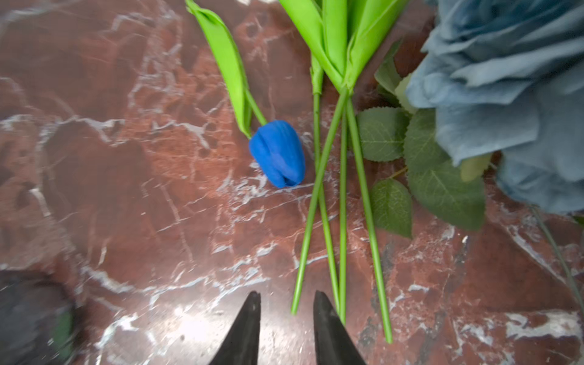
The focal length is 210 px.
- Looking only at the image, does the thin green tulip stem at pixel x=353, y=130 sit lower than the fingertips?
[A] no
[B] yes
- [A]
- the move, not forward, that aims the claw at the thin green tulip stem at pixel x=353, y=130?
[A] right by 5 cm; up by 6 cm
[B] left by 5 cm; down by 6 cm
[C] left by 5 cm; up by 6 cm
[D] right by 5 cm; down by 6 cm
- [A]
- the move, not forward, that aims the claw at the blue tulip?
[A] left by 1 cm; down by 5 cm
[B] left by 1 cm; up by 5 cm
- [B]
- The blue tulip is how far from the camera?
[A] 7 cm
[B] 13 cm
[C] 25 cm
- [B]
